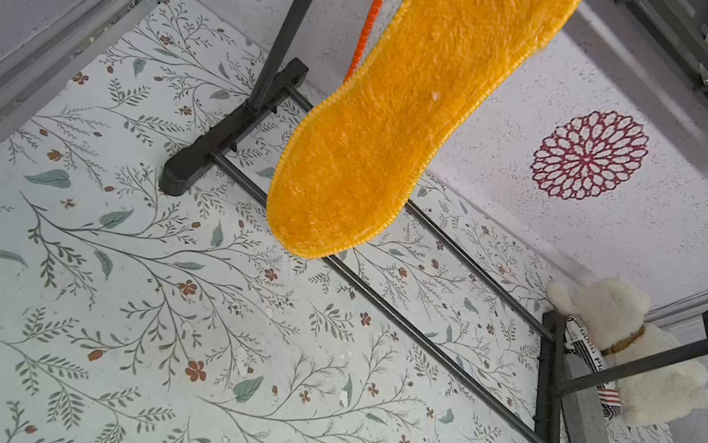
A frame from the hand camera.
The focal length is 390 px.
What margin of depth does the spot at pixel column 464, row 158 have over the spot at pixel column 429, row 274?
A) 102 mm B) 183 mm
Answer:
B) 183 mm
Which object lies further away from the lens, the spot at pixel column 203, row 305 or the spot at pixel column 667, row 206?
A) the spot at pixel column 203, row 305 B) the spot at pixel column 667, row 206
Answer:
B) the spot at pixel column 667, row 206
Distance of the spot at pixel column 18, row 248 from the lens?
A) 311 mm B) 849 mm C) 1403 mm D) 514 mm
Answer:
A) 311 mm
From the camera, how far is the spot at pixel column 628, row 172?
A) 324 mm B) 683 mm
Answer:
B) 683 mm
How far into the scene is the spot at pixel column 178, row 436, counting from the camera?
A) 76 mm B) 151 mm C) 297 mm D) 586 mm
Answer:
C) 297 mm
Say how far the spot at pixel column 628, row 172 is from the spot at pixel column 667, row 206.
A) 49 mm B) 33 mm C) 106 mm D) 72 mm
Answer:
C) 106 mm
